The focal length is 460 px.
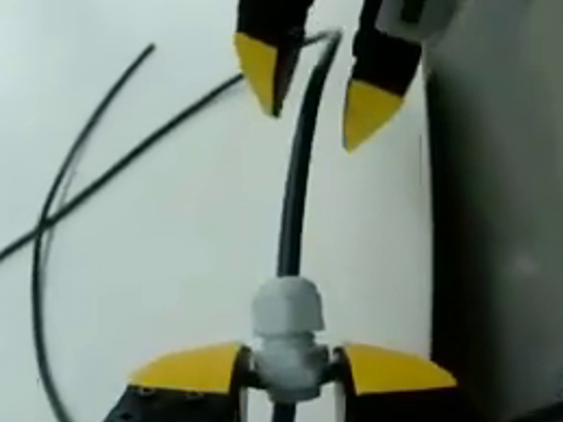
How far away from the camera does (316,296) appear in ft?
0.39

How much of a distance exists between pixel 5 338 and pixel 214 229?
0.18 meters

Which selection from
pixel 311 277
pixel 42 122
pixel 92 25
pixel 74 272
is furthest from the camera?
pixel 92 25

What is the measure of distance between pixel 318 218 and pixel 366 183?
1.31 inches

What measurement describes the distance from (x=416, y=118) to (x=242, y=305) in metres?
0.15

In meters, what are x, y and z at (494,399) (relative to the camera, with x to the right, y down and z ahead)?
(0.095, 0.089, 0.183)

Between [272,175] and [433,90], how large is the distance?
0.385 feet

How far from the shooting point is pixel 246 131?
0.30 m

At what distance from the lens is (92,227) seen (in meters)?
0.30

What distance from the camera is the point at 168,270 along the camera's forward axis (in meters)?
0.27

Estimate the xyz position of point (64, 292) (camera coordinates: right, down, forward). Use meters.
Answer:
(-0.145, 0.059, 0.284)

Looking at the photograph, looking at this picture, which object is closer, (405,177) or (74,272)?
(405,177)

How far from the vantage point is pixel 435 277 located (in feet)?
0.74

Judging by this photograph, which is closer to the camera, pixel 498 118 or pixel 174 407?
pixel 174 407

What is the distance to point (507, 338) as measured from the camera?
0.19 m

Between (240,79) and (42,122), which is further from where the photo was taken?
(42,122)

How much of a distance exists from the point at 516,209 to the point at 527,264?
31mm

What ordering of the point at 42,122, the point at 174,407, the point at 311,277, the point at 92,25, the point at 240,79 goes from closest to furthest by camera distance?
the point at 174,407 < the point at 311,277 < the point at 240,79 < the point at 42,122 < the point at 92,25

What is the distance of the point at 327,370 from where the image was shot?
114 mm

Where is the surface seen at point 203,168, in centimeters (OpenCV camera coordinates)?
(-5.2, -2.7, 30.0)

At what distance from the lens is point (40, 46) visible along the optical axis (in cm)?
49.0

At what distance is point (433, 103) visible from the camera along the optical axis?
27.6 centimetres

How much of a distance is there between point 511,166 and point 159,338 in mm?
216
